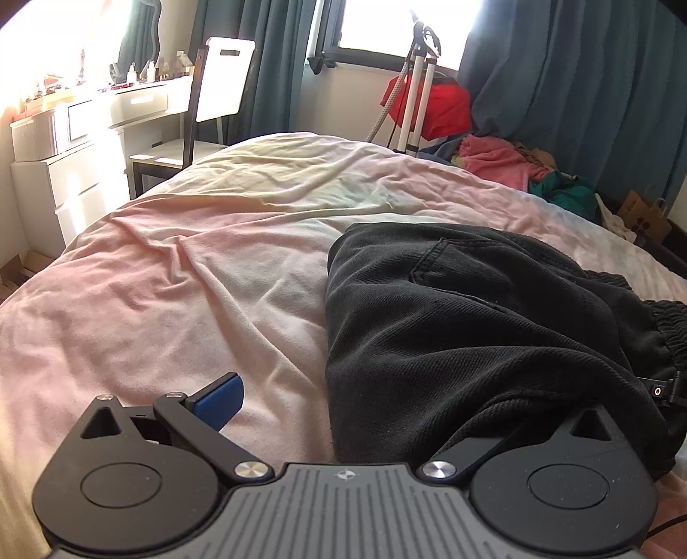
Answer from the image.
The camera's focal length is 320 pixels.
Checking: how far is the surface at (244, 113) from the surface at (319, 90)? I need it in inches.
17.9 inches

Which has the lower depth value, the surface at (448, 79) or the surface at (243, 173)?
The surface at (243, 173)

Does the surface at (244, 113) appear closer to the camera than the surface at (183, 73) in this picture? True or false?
False

